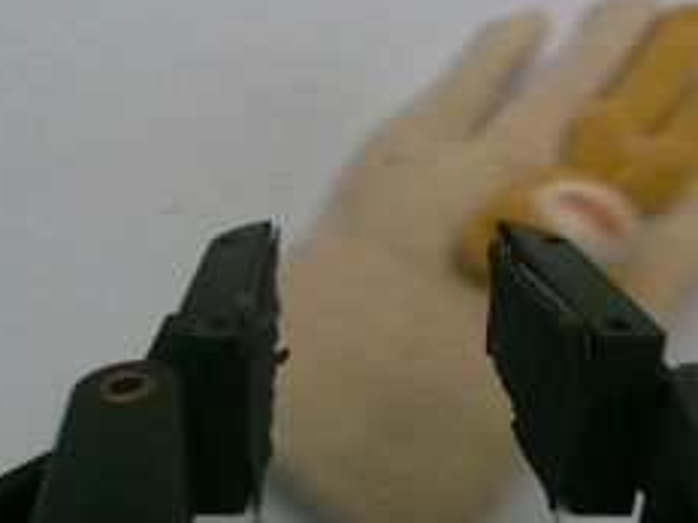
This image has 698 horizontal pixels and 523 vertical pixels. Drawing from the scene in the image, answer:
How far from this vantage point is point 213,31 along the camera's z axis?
0.22 meters

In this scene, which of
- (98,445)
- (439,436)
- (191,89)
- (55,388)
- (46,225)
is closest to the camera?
(98,445)

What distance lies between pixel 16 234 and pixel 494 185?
0.433 ft

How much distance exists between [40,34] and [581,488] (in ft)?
0.73

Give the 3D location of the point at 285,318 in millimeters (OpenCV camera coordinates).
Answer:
(-15, 13, 149)

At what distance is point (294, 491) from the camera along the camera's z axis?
0.493ft

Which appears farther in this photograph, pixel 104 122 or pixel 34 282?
pixel 104 122

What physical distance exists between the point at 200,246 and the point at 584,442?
12.6 centimetres

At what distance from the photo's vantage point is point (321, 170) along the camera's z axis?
0.19 m

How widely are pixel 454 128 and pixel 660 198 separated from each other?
0.06 m

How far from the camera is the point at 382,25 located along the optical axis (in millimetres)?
225

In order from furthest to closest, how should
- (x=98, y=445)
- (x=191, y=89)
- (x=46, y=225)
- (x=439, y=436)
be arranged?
1. (x=191, y=89)
2. (x=46, y=225)
3. (x=439, y=436)
4. (x=98, y=445)

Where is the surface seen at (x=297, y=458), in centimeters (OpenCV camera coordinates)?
(-1.0, 3.9, 13.2)

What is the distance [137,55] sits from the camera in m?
0.22

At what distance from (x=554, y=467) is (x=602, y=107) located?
135 millimetres

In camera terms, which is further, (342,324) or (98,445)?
(342,324)

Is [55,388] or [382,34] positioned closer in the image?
[55,388]

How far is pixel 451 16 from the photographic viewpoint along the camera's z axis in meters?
0.23

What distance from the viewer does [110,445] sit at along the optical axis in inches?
2.42

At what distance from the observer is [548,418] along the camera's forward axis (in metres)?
0.08

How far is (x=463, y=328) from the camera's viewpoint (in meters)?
0.15

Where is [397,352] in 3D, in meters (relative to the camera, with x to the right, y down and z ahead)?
(0.010, 0.019, 0.143)

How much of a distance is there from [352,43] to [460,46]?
37 mm
